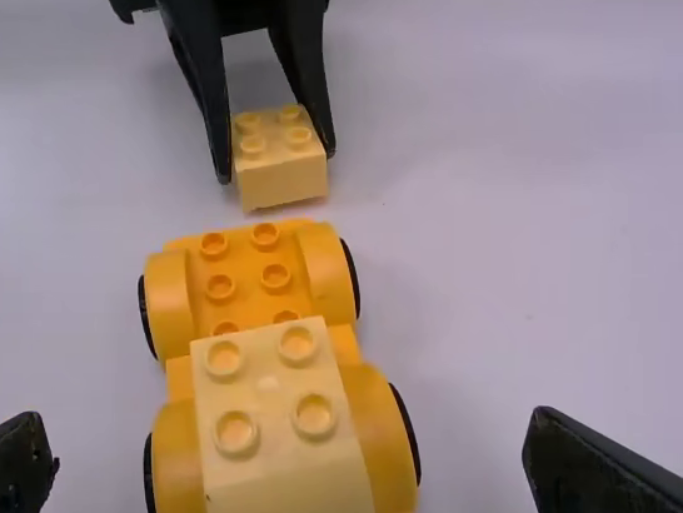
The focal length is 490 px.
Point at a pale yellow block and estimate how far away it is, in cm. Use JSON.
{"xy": [284, 468], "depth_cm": 9.4}
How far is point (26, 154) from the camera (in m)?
0.215
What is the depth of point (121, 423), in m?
0.141
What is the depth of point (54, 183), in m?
0.203
